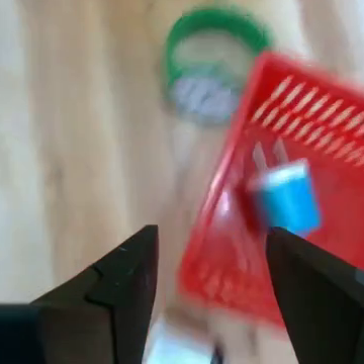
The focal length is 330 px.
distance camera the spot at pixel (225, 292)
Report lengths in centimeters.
15.0 centimeters

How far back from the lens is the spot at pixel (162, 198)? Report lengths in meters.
0.191 meters

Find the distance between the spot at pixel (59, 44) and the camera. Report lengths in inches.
7.6 inches

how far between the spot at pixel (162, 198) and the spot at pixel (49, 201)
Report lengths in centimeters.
6.3 centimeters

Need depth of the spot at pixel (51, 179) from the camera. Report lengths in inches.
7.2 inches

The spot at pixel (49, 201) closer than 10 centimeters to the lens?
nope

